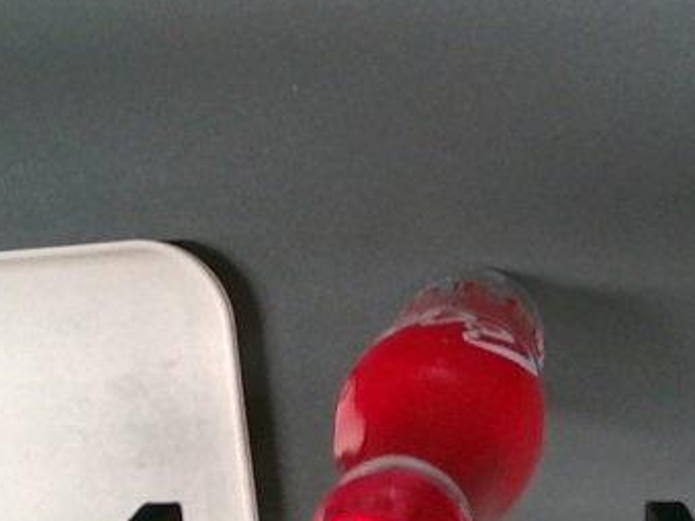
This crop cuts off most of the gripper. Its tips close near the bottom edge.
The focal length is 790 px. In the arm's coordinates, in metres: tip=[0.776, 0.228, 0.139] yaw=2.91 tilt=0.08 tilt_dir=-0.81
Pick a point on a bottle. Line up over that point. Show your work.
Bottle: pixel (442, 417)
Spot straight below the gripper: (405, 518)
Error right in the image: about 0.008 m
Error up in the image: about 0.019 m
Image right, in the arm's axes = (cos(yaw), sin(yaw)) = (cos(2.91), sin(2.91)) = (-0.973, 0.230)
Image up, in the arm's axes = (-sin(yaw), cos(yaw)) = (-0.230, -0.973)
Move = error right * image right + error up * image up = 0.008 * (-0.973, 0.230) + 0.019 * (-0.230, -0.973) = (-0.012, -0.017) m
New position = tip + move = (0.776, 0.228) + (-0.012, -0.017) = (0.764, 0.211) m
Distance to move = sqrt((-0.012)^2 + (-0.017)^2) = 0.021 m
Already lined up (within 0.02 m)? 0.021 >= 0.02, so no
